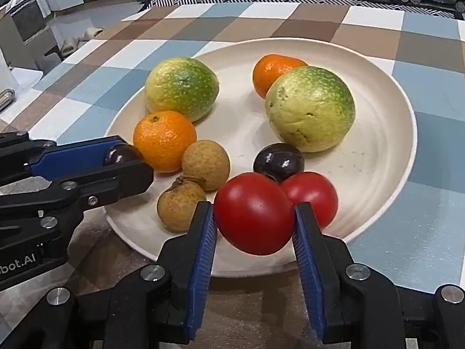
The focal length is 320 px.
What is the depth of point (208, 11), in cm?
41.4
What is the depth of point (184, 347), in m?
0.122
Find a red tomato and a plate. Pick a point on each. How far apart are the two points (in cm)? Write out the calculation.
Red tomato: pixel (251, 208), depth ≈ 11.1 cm
Plate: pixel (369, 168), depth ≈ 17.2 cm
Difference in the image plane ≈ 6.7 cm
Depth difference = 17.2 - 11.1 = 6.1 cm
Distance = sqrt(difference in the image plane^2 + depth difference^2) = sqrt(6.7^2 + 6.1^2) = 9.1 cm
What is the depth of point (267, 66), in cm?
20.9
